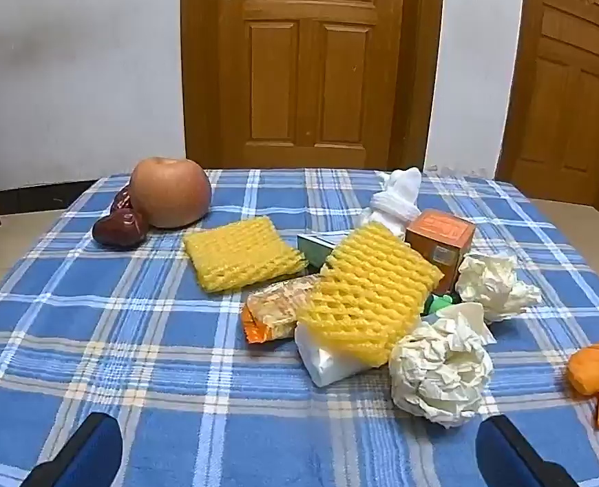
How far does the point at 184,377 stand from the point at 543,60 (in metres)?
2.133

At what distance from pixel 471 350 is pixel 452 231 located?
132mm

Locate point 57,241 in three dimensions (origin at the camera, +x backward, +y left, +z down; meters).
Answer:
(-0.362, 0.233, -0.008)

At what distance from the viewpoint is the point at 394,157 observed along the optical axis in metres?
1.851

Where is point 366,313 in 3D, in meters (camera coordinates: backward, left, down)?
(-0.210, -0.034, 0.035)

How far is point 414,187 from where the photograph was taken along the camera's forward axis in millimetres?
335

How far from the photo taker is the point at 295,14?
1605 mm

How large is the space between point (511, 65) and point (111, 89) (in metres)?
1.615

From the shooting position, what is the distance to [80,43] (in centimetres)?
137.9

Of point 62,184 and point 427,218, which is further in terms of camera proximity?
point 62,184

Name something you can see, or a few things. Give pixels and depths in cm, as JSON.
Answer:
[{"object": "small orange box", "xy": [438, 240], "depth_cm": 28.5}, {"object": "white tissue", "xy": [394, 195], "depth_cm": 33.0}, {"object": "snack wrapper", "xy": [277, 312], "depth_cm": 25.0}, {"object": "apple", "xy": [170, 191], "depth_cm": 35.4}]

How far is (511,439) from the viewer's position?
0.083m

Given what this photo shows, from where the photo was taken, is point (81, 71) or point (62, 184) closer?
point (81, 71)

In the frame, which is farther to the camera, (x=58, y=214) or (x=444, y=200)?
(x=58, y=214)

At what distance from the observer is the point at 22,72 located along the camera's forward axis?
1.392 m

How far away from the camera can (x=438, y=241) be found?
0.935 ft

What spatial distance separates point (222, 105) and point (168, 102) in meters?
0.304

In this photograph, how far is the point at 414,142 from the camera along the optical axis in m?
1.673
